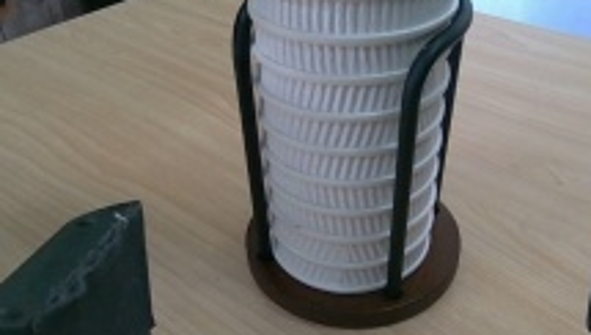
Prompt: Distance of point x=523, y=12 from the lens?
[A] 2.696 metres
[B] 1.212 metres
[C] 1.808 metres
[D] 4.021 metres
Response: C

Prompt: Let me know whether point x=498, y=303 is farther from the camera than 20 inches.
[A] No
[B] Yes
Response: A

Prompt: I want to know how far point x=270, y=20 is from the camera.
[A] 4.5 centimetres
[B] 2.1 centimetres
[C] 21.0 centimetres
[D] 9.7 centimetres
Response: C

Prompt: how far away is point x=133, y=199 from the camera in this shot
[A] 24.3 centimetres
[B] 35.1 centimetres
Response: B

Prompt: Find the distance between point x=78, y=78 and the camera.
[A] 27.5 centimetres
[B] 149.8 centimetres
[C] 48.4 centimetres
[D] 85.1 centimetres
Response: C

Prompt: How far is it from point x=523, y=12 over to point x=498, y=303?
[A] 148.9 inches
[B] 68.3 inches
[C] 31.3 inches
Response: B

